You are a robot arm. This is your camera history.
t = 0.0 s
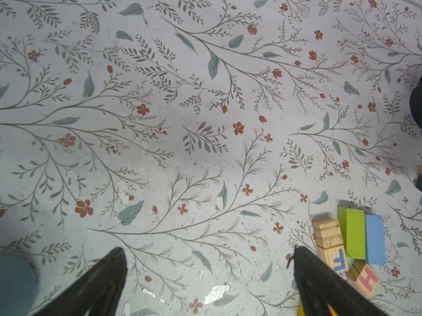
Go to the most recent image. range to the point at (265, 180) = 24.4 centimetres
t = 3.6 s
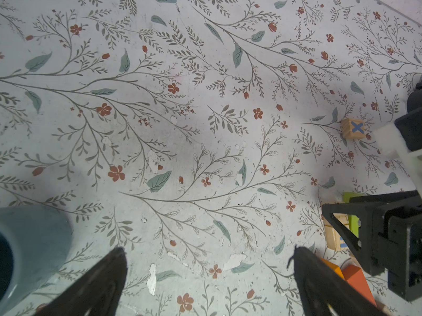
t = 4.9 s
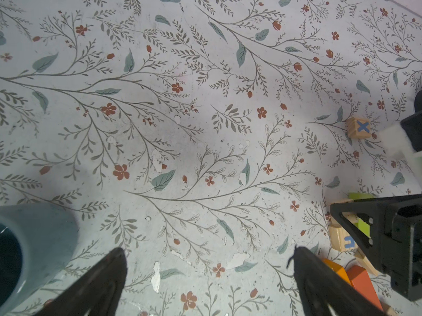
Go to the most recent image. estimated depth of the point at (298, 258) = 9.1 centimetres
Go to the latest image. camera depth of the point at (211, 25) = 27.2 centimetres
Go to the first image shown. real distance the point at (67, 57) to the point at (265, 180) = 29.3 centimetres
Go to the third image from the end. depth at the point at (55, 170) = 20.4 centimetres
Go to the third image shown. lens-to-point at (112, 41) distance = 23.9 centimetres
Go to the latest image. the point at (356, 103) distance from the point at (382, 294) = 28.3 centimetres
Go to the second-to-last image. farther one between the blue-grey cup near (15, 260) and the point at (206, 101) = the point at (206, 101)
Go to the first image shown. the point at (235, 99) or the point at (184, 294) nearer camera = the point at (184, 294)
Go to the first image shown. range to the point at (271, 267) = 23.0 centimetres
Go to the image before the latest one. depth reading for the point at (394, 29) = 36.8 centimetres
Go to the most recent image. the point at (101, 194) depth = 21.1 centimetres
